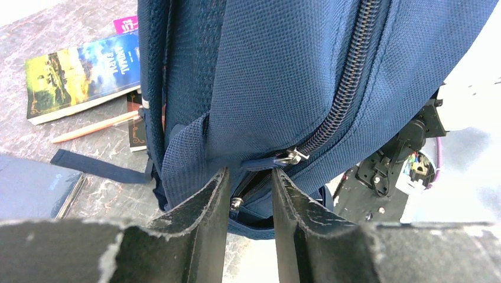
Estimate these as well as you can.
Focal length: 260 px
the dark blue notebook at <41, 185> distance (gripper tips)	352 millimetres
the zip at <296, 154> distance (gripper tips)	32 millimetres
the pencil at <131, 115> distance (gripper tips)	358 millimetres
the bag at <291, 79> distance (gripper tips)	64 millimetres
